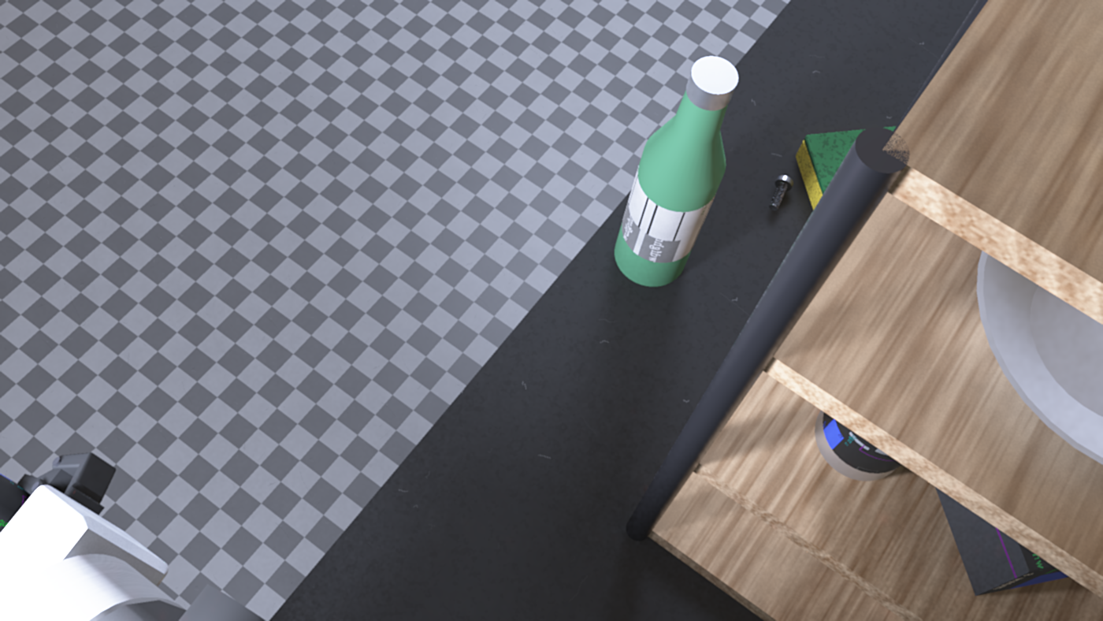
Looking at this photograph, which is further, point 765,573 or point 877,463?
point 765,573

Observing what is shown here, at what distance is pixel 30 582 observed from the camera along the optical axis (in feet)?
1.439

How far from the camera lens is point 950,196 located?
335 mm

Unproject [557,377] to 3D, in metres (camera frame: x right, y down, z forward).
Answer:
(0.005, 0.052, 0.810)

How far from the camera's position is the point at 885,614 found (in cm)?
73.4

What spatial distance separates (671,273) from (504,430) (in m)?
0.187

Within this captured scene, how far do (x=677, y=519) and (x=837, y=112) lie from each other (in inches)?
16.72

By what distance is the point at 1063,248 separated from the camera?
0.328m

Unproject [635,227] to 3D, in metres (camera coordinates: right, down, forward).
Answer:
(0.064, -0.063, 0.795)

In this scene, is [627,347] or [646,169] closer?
[646,169]

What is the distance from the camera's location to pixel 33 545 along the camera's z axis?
46.0 centimetres

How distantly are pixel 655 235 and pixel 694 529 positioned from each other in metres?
0.218

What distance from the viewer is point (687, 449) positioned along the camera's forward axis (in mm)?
583

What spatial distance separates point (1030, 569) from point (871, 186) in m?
0.296

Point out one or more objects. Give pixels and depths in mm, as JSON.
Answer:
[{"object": "bottle", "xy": [677, 180], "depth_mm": 723}]

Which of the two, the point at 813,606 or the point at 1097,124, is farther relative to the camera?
the point at 813,606

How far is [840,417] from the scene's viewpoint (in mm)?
476

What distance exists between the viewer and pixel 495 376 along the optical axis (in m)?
0.805
